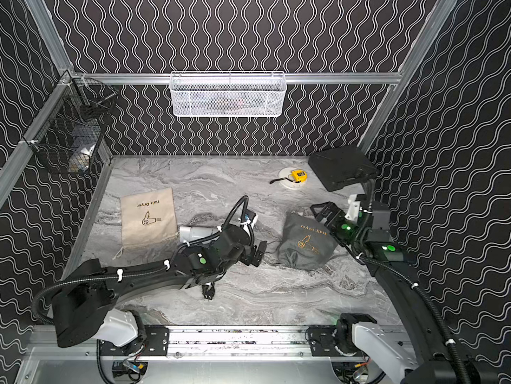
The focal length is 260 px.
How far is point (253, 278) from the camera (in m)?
0.88
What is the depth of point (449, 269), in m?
0.75
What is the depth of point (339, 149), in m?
1.21
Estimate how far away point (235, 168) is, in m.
1.19
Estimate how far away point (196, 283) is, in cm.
57.7
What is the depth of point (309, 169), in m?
1.18
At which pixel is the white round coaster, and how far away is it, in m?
(286, 172), 1.168 m
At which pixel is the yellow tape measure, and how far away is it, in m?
(300, 175), 1.126 m
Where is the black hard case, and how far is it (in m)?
(333, 168), 1.132 m
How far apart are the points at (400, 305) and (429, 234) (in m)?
0.46
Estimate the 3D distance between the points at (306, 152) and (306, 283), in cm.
63.0
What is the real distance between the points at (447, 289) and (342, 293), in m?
0.28
